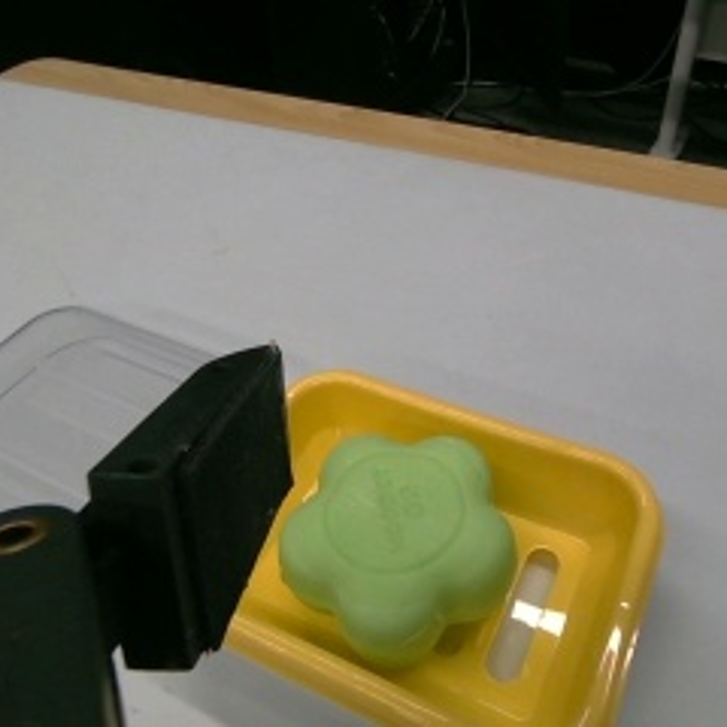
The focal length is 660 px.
What's the camera depth reading for the green flower-shaped soap?
Depth: 17.0 centimetres.
I'm wondering whether the green flower-shaped soap is less wide than 3.3 centimetres. (Y/N)
N.
The yellow soap dish — depth?
Estimated at 20.1 centimetres.
